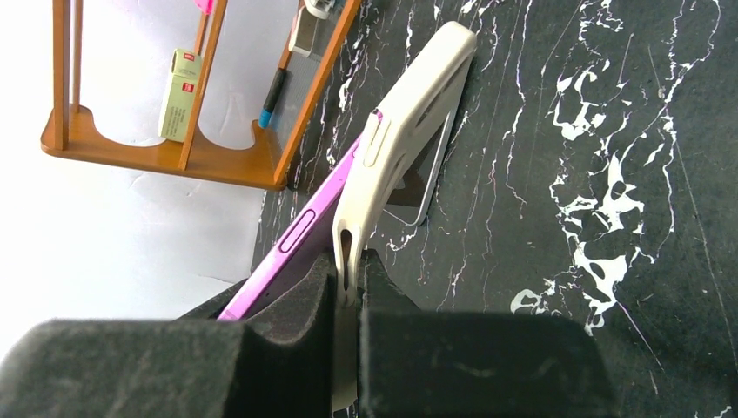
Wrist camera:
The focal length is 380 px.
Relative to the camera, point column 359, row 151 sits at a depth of 12.7 cm.
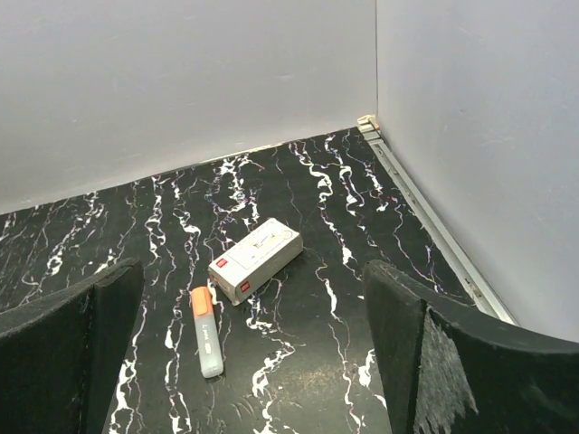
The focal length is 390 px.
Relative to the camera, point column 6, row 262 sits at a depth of 59.8 cm.
